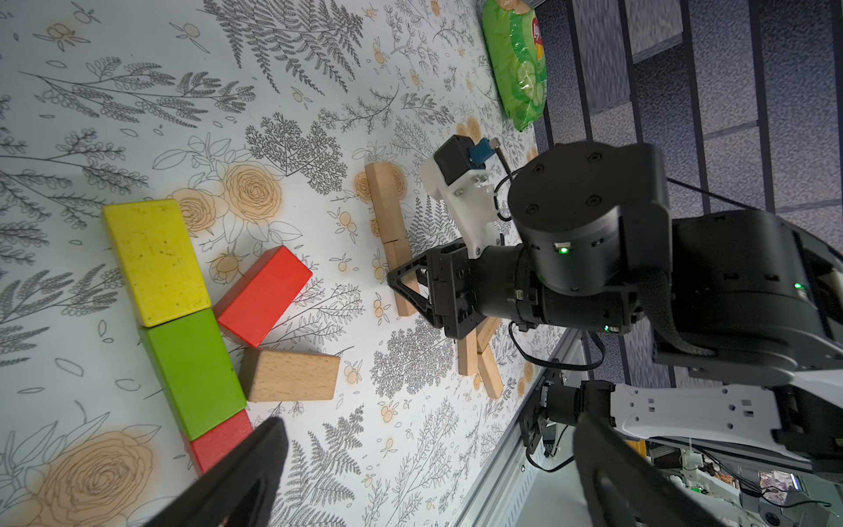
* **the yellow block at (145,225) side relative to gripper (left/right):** left
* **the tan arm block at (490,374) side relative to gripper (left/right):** right
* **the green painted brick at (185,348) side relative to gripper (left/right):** left
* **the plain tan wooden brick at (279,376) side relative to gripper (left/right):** left
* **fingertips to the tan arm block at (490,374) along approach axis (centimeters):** 24.1
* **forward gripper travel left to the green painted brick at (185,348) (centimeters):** 6.0
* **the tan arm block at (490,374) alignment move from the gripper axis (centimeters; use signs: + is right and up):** 9.1, -23.1
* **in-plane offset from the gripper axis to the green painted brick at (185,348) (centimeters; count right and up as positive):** -12.9, -2.3
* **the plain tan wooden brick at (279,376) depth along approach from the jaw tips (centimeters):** 7.8
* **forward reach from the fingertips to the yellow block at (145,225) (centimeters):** 8.0
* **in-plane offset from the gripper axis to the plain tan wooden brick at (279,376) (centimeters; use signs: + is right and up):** -9.5, -6.1
